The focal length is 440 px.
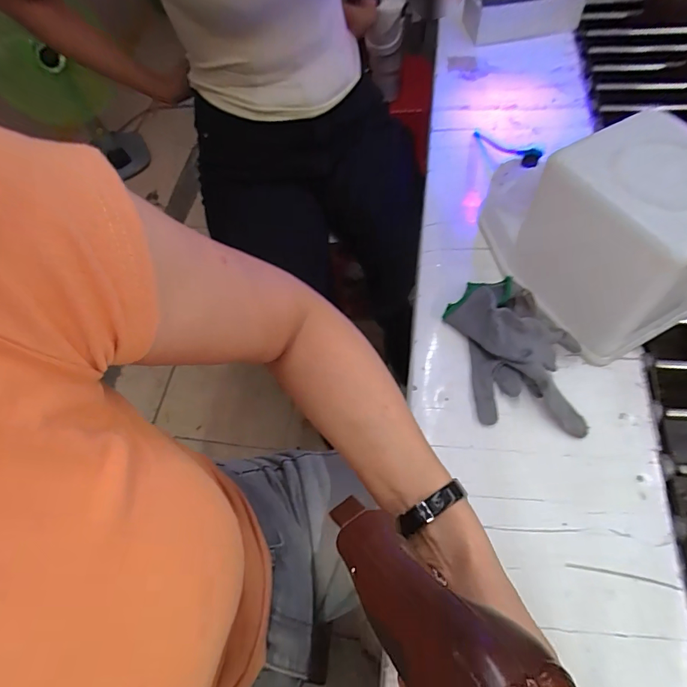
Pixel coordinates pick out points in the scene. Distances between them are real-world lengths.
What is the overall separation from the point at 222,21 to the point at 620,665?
0.775 meters

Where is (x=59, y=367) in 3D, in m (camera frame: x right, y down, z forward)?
(-0.099, 0.008, 0.155)

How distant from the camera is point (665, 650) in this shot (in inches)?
13.47

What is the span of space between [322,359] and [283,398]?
1031mm

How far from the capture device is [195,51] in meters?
0.623

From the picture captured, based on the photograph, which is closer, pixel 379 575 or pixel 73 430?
pixel 73 430

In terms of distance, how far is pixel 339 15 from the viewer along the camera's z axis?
25.22 inches

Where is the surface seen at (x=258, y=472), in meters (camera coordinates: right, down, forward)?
(-0.100, 0.151, 0.523)

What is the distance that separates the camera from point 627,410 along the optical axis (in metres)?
0.435

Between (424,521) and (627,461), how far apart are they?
0.249 metres

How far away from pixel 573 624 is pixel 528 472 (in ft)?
0.399

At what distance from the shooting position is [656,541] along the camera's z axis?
14.96 inches

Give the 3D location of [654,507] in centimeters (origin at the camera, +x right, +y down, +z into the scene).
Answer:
(27.4, 14.4, 39.2)

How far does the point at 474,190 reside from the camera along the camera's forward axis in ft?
1.993

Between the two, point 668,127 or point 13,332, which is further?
point 668,127

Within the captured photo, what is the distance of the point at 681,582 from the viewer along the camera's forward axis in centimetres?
36.4

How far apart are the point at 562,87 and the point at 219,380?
1.060 meters

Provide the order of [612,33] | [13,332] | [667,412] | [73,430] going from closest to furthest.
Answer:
[13,332] < [73,430] < [667,412] < [612,33]

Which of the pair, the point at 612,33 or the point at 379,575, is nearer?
the point at 379,575

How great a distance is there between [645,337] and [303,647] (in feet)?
1.466

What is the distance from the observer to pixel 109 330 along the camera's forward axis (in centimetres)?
17.1

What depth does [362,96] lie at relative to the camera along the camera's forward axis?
72.8 cm

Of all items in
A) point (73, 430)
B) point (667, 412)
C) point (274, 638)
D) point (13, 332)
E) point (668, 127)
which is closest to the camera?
point (13, 332)
